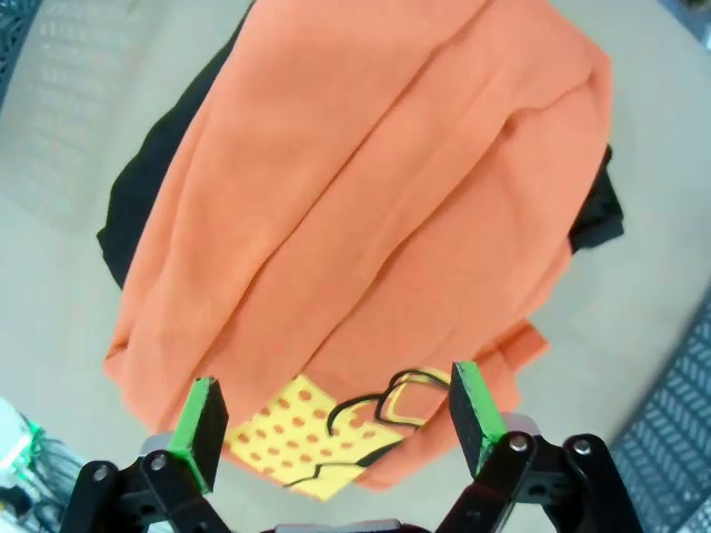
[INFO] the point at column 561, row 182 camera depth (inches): 6.2
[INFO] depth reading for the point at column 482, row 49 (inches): 5.5
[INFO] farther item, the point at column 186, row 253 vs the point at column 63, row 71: point at column 63, row 71
